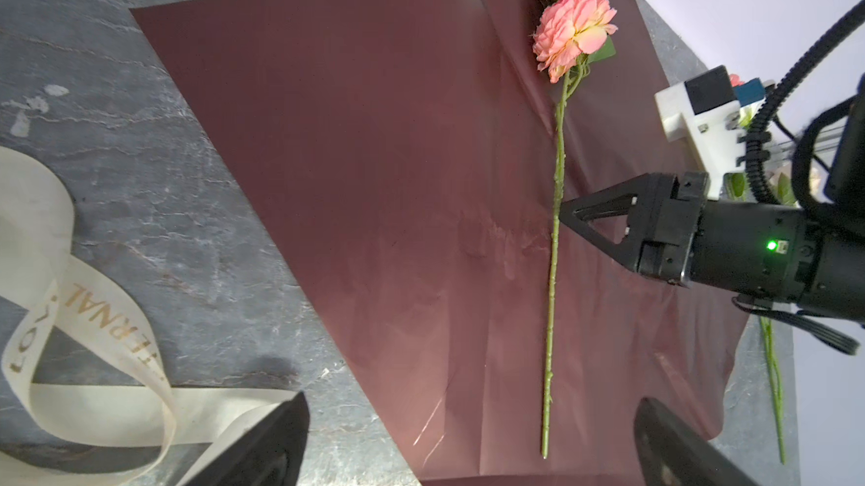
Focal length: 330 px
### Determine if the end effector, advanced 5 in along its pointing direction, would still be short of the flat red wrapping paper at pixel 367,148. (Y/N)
Y

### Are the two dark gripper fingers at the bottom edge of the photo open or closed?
Open, spread wide apart.

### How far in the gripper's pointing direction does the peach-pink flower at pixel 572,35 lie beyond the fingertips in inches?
11.0 in

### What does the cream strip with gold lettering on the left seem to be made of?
It seems to be made of fabric ribbon.

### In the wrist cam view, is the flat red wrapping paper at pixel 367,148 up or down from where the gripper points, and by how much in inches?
up 1.3 in

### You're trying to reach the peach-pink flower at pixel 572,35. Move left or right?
right

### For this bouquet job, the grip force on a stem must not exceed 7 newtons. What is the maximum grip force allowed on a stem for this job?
7 newtons

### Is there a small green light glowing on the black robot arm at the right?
Yes, it's glowing green.

